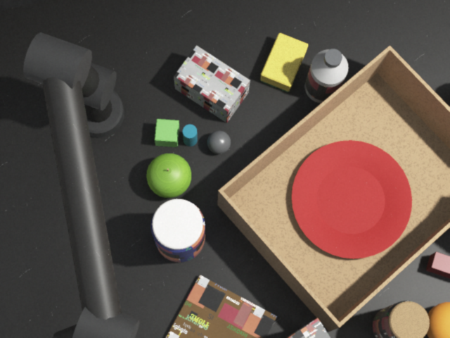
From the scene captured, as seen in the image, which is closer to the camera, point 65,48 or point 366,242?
point 65,48

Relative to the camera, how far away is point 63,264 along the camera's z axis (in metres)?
1.534

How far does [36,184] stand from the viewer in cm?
156.8

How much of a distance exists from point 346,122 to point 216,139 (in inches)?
9.83

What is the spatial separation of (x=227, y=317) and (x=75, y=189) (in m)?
0.438

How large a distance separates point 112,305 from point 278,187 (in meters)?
0.479

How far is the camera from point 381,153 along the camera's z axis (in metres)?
1.575

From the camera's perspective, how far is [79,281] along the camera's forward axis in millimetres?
1200

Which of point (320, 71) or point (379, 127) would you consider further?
point (379, 127)

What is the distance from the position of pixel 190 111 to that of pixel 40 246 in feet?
1.205

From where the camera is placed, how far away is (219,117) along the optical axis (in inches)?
63.03

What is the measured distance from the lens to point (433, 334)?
1463 mm

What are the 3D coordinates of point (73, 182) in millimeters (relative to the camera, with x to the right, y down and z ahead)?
(-211, 18, 1199)

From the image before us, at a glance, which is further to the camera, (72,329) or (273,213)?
(273,213)

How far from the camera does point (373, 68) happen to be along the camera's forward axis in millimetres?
1557

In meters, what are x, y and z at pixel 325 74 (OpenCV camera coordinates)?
(0.174, -0.165, 1.501)

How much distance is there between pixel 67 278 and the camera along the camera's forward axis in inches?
60.16
